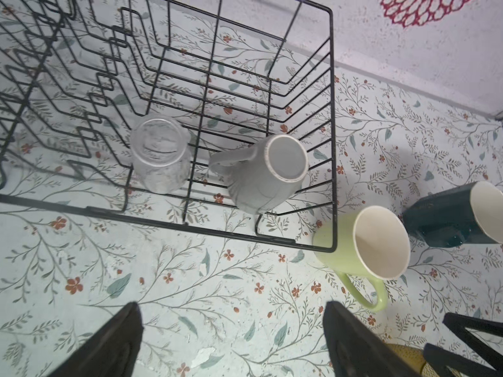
* **the grey mug located at (274, 170) horizontal side vs hand:** Right
* **the dish rack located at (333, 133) horizontal side vs hand:** Right
* **the teal mug located at (456, 214) horizontal side vs hand:** Right
* **forward distance from the fingertips along the gripper's axis to the grey mug located at (274, 170):** 5.7 inches
